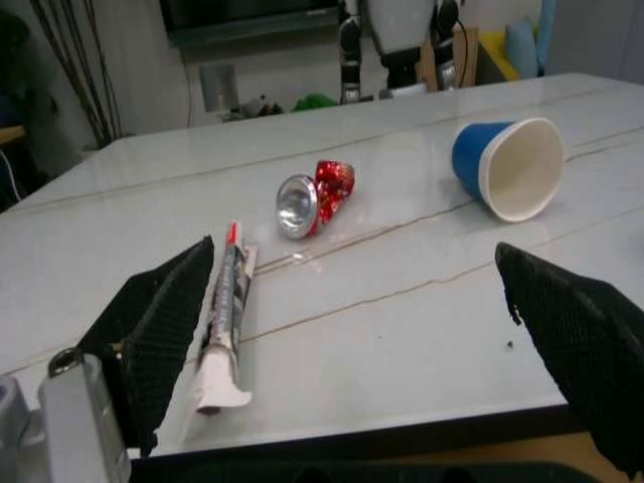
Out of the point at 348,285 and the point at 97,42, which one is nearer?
the point at 348,285

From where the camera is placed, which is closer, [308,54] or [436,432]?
[436,432]

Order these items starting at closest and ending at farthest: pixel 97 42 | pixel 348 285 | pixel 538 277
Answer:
pixel 538 277, pixel 348 285, pixel 97 42

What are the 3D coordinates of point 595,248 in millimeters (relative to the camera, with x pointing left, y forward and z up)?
(-274, 316, -5)

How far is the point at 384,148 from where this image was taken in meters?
0.601

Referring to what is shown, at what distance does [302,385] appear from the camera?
238 millimetres

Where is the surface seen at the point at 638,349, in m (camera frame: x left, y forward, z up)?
(-0.069, 0.069, -0.018)

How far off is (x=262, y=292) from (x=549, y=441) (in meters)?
0.246

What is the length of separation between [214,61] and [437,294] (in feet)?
7.976

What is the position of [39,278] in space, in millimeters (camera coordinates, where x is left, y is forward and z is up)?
(340, 393, -34)

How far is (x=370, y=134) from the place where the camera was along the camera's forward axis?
2.217ft

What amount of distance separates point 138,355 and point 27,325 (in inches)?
14.15

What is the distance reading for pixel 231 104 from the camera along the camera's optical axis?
192.5cm

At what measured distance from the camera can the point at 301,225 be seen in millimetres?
379

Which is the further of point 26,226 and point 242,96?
point 242,96

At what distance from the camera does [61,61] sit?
198.9 centimetres

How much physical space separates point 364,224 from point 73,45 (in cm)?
256.6

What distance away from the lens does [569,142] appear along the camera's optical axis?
52.5 cm

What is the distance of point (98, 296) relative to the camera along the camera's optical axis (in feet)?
1.156

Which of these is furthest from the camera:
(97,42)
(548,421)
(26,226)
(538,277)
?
(97,42)

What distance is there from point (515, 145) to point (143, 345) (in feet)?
1.313

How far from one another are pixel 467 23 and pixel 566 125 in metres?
2.051

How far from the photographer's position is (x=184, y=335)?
3.79 inches
